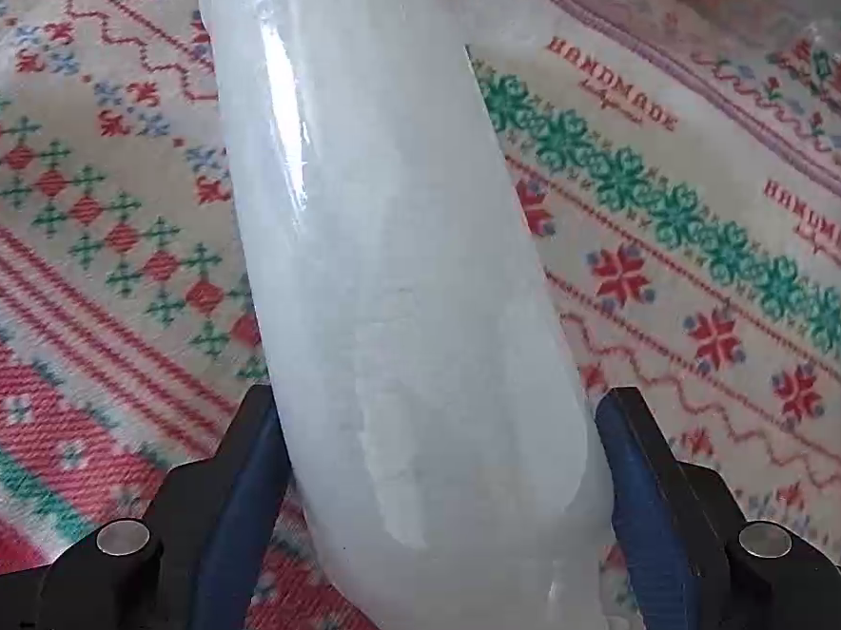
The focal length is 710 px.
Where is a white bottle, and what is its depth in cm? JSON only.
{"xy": [446, 453], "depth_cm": 7.7}
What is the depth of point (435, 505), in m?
0.075
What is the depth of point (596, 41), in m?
0.195
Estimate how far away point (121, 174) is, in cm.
14.5
